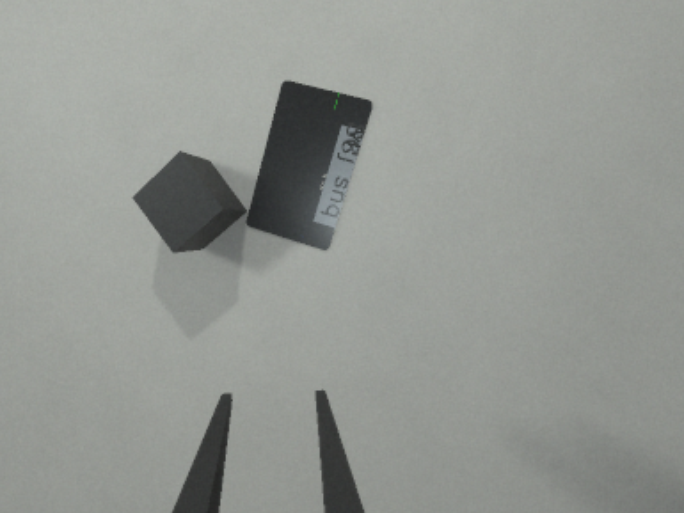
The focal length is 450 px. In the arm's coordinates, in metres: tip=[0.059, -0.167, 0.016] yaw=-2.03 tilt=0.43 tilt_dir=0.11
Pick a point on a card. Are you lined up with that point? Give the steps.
Card: at (308, 164)
Spot straight below the gripper: (324, 330)
Gap right in the picture: about -0.007 m
Gap up in the picture: about 0.099 m
Picture right, in the arm's axes = (cos(yaw), sin(yaw)) = (cos(-2.03), sin(-2.03)) = (-0.443, -0.896)
Picture up, in the arm's axes = (-sin(yaw), cos(yaw)) = (0.896, -0.443)
Move = gap right * picture right + gap up * picture up = -0.007 * (-0.443, -0.896) + 0.099 * (0.896, -0.443) = (0.092, -0.038) m
New position = tip + move = (0.059, -0.167) + (0.092, -0.038) = (0.151, -0.205) m
Distance to move = sqrt(0.092^2 + (-0.038)^2) = 0.100 m
Lined up (within 0.02 m)? 0.100 >= 0.02, so no
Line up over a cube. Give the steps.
Cube: at (189, 203)
Spot straight below the gripper: (324, 330)
Gap right in the picture: about -0.065 m
Gap up in the picture: about 0.079 m
Picture right, in the arm's axes = (cos(yaw), sin(yaw)) = (cos(-2.03), sin(-2.03)) = (-0.443, -0.896)
Picture up, in the arm's axes = (-sin(yaw), cos(yaw)) = (0.896, -0.443)
Move = gap right * picture right + gap up * picture up = -0.065 * (-0.443, -0.896) + 0.079 * (0.896, -0.443) = (0.100, 0.023) m
New position = tip + move = (0.059, -0.167) + (0.100, 0.023) = (0.159, -0.144) m
Distance to move = sqrt(0.100^2 + 0.023^2) = 0.103 m
Already lined up (within 0.02 m)? 0.103 >= 0.02, so no
